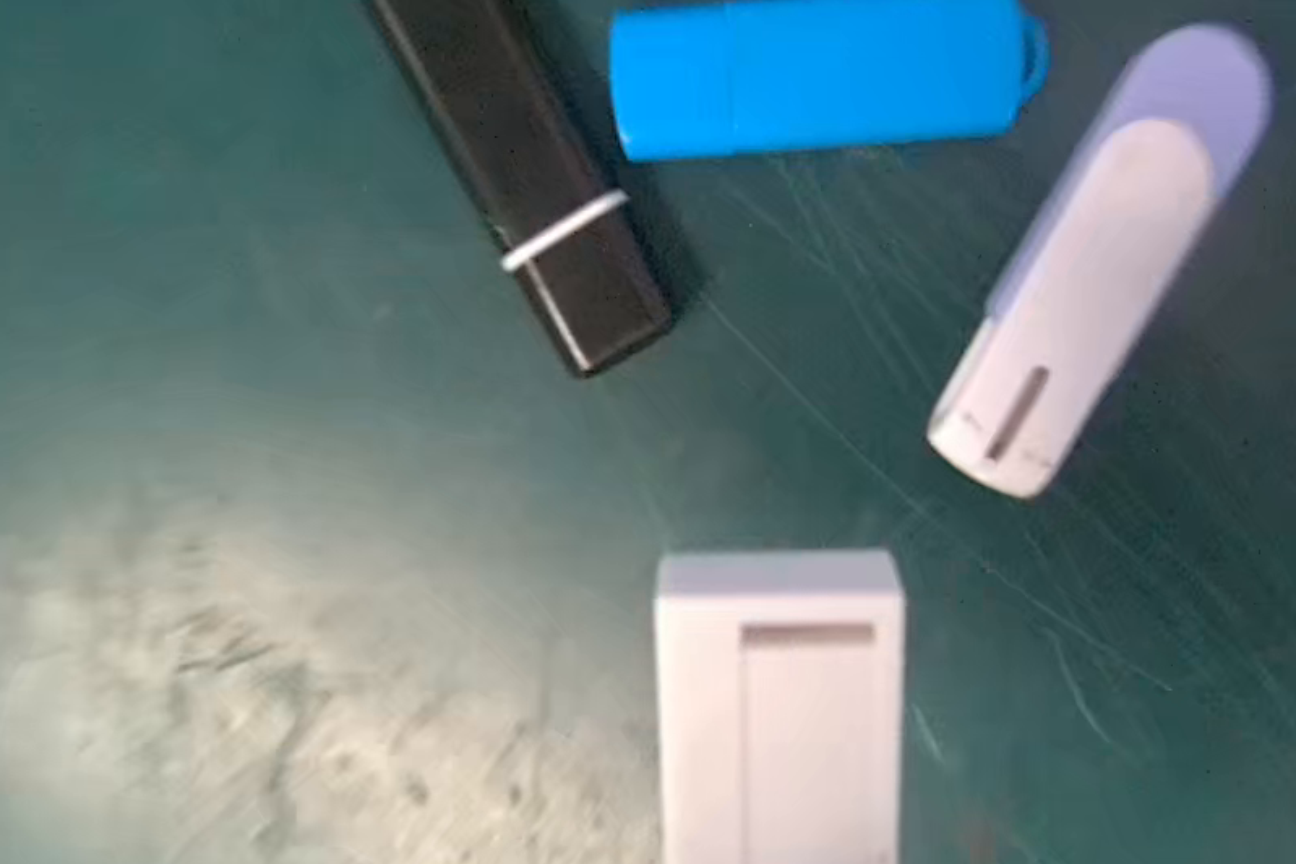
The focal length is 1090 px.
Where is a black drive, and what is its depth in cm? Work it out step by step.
Pixel: (519, 146)
Edges: (455, 169), (575, 108)
Size in the image = √((575 - 455)² + (169 - 108)²) = 135 px
Physical size ≈ 1.7 cm
Depth = focal length × physical size / size in the image = 1090 × 1.7 / 135 = 13.7 cm
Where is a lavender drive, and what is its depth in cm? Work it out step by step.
Pixel: (1102, 256)
Edges: (1038, 215), (1167, 293)
Size in the image = √((1167 - 1038)² + (293 - 215)²) = 151 px
Physical size ≈ 1.9 cm
Depth = focal length × physical size / size in the image = 1090 × 1.9 / 151 = 13.7 cm
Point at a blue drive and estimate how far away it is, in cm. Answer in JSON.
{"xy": [821, 68], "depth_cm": 14.1}
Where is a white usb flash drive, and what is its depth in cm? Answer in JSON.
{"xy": [777, 795], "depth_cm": 8.2}
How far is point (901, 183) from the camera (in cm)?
15.2
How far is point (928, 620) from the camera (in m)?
0.160
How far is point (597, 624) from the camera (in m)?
0.160
